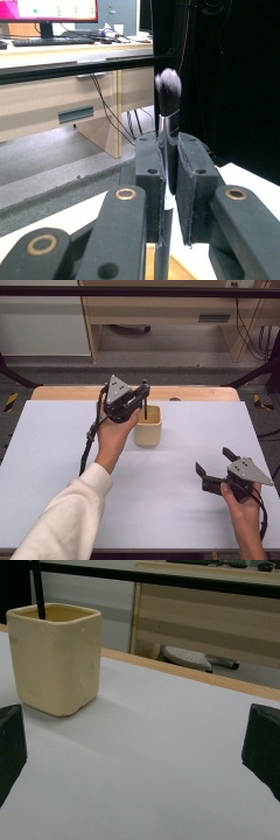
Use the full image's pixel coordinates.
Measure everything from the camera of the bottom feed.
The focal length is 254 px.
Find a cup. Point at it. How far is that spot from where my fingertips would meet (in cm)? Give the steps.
Where the fingertips would meet: at (132, 714), depth: about 11.2 cm
Cup: at (54, 656), depth: about 24.5 cm
Ahead = object depth - fingertip depth = 24.5 - 11.2 = 13.3 cm
Right of the fingertips: about -6.5 cm
Down from the fingertips: about -4.9 cm
Distance = sqrt(ahead^2 + right^2 + down^2) = sqrt(13.3^2 + (-6.5)^2 + (-4.9)^2) = 15.6 cm
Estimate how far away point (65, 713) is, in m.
0.283
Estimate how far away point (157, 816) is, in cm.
19.0
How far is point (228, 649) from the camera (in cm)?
134.3
